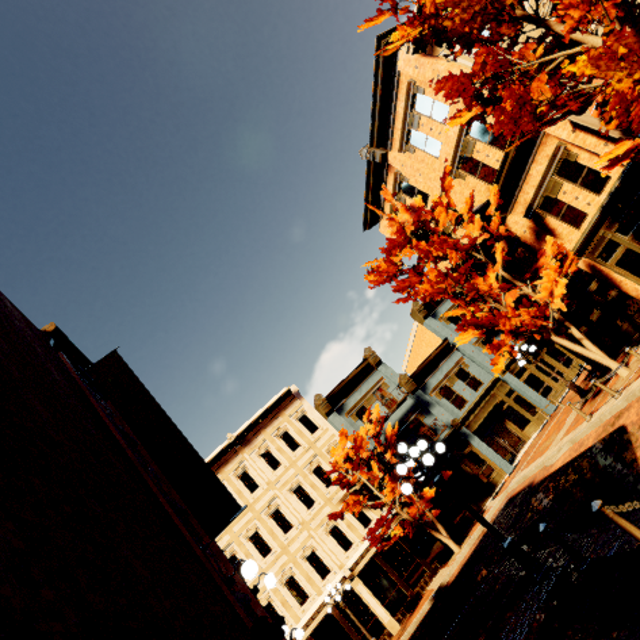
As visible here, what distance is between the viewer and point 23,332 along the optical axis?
856cm

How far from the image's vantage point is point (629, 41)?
739 cm

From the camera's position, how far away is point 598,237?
16905 millimetres

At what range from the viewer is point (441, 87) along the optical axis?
8977 mm

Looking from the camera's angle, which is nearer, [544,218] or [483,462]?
[544,218]

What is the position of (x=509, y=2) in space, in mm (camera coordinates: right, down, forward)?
(3978, -6689, 8509)

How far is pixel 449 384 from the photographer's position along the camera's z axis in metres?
29.7

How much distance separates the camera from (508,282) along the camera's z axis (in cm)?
1878

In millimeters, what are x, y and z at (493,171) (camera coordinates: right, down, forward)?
(7701, -6664, 18687)

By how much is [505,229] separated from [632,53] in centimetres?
1286

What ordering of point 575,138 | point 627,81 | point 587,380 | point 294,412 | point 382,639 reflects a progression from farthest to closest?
point 294,412 → point 587,380 → point 382,639 → point 575,138 → point 627,81

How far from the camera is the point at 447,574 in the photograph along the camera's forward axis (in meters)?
21.1

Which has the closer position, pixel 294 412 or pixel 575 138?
pixel 575 138

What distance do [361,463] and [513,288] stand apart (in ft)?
51.6

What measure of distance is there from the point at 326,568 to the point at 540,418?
51.9 feet

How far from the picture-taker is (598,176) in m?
15.6

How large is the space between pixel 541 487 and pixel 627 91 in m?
13.5

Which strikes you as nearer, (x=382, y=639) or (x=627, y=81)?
(x=627, y=81)

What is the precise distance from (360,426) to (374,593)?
8.33m

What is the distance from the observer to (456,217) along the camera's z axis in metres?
18.4

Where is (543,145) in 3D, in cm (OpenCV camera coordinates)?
(867, -682, 1622)

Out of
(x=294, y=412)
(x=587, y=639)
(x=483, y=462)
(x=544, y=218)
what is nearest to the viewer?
(x=587, y=639)

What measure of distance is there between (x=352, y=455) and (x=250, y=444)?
6.84 meters
